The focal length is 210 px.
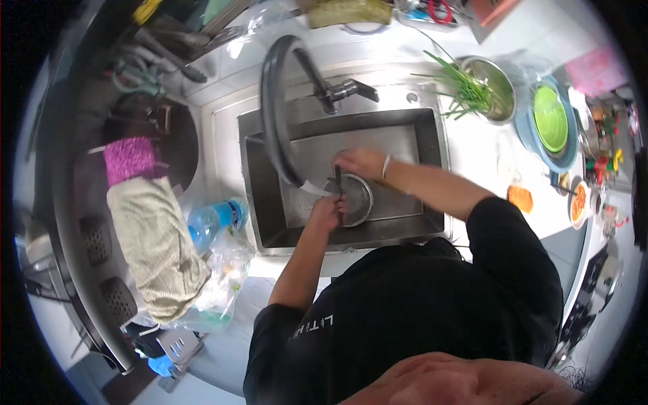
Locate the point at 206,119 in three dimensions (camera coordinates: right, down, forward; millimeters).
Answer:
(-411, -263, 550)

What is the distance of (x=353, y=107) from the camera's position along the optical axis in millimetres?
524

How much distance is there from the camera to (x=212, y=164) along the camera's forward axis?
59.0cm

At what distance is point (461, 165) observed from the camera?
19.08 inches

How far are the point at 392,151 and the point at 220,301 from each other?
749mm

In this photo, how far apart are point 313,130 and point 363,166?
330mm

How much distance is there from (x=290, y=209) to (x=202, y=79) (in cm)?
56.8

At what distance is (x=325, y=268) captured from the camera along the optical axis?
1.884ft

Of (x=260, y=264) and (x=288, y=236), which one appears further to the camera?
(x=288, y=236)

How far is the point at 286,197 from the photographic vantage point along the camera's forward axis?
80.0 centimetres

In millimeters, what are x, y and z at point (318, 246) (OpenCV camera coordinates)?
(-31, 105, 464)

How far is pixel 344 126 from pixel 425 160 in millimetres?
324

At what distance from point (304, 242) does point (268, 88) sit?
362mm

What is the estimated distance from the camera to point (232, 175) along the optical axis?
1.961 feet

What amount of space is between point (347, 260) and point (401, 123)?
1.661 feet

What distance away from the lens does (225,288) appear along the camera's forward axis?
488 millimetres

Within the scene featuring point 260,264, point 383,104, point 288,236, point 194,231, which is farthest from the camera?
point 288,236

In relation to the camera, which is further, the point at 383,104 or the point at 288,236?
the point at 288,236

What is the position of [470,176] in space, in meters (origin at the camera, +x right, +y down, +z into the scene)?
(0.381, -0.066, 0.478)

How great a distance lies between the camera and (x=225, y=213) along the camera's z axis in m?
0.503

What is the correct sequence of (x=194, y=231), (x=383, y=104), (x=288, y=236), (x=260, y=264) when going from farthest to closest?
(x=288, y=236) → (x=260, y=264) → (x=383, y=104) → (x=194, y=231)

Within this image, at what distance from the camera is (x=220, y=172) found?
60.5cm
